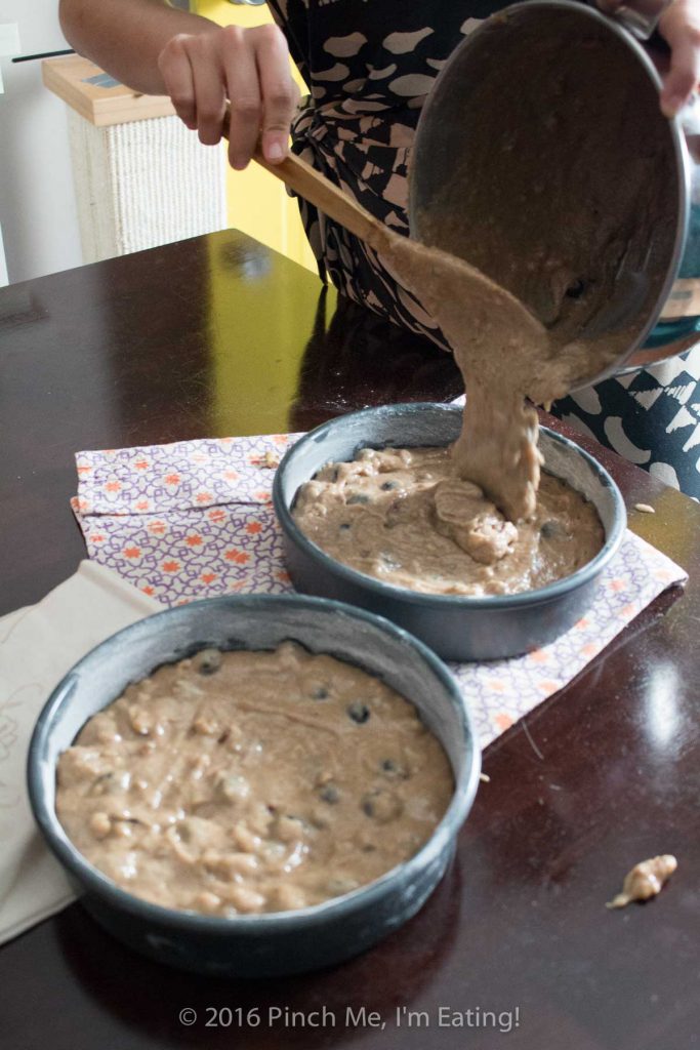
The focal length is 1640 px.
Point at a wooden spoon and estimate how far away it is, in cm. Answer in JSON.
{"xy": [324, 195], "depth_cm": 103.4}
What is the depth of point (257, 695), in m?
0.904
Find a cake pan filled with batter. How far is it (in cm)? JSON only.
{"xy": [255, 781], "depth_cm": 85.4}
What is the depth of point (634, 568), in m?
1.051
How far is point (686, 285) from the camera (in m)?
0.887
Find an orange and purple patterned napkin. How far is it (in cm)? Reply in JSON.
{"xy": [241, 549], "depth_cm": 108.0}
